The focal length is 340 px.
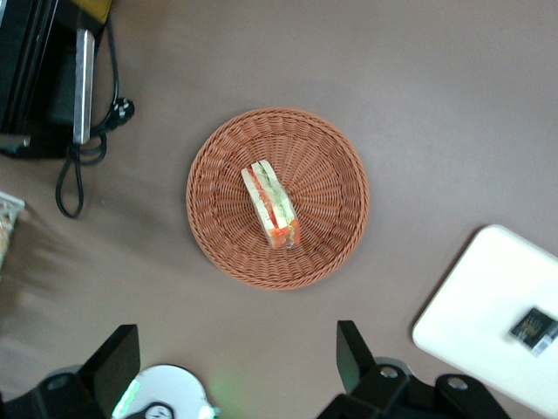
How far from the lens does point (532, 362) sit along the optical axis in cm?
65.2

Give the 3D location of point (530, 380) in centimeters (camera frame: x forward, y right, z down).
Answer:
(66.0, 48.8, 32.5)

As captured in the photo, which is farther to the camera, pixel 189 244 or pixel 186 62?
pixel 189 244

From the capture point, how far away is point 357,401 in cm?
8.7

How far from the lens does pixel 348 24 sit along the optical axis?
545mm

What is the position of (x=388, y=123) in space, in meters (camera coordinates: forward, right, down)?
(0.573, 0.182, -0.154)

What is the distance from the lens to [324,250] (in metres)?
0.58

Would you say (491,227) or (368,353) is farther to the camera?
(491,227)

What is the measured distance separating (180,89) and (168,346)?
473 millimetres

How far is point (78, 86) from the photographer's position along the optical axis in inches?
18.36

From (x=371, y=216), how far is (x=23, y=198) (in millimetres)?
621

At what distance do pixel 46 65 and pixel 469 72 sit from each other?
2.094 ft

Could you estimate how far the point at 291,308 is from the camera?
634 millimetres

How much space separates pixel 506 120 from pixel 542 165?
0.343 ft

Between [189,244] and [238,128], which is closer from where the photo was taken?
[238,128]

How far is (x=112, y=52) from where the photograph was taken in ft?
1.80

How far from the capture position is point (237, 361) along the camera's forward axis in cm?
65.3

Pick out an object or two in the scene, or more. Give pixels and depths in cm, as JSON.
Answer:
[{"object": "cream tray", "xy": [471, 323], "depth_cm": 63.7}, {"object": "sandwich", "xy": [269, 202], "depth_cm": 49.6}, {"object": "small black box", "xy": [534, 328], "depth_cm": 60.4}, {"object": "round reddish-brown basket", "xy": [331, 174], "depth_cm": 57.4}]
